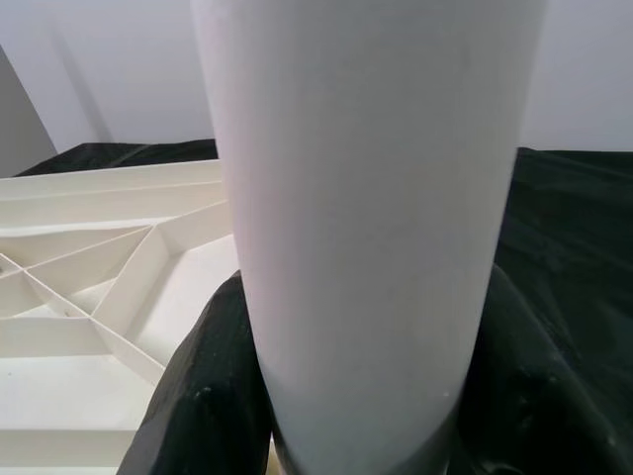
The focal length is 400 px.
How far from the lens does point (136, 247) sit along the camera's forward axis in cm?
29.7

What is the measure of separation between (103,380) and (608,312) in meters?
0.303

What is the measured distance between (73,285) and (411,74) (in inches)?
12.30

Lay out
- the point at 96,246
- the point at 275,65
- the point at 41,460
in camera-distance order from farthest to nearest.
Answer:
the point at 96,246, the point at 41,460, the point at 275,65

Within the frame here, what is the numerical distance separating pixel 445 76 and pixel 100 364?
24.7cm

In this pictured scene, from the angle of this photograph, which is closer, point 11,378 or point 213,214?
point 11,378

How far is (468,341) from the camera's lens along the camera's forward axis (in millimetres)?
58

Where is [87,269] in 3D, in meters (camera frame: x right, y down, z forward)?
(-0.174, 0.028, 0.295)

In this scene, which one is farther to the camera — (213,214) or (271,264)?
(213,214)

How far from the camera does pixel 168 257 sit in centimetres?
32.6

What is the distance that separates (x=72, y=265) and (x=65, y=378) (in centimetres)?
10.1

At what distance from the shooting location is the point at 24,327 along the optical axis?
0.239 m

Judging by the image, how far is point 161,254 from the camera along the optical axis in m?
0.319

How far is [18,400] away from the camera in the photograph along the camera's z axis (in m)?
0.209

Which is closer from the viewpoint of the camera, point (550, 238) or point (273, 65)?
point (273, 65)

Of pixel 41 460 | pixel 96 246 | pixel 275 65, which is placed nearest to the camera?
pixel 275 65

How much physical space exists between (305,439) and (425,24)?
5.9 centimetres

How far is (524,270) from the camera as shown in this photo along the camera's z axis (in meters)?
0.292

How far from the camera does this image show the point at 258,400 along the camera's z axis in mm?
62

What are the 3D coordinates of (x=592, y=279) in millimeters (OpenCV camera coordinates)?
(189, 33, 278)

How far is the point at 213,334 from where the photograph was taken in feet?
0.205

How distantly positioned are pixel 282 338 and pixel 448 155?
33 mm

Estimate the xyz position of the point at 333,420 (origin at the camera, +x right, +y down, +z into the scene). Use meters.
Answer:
(0.002, 0.027, 0.057)
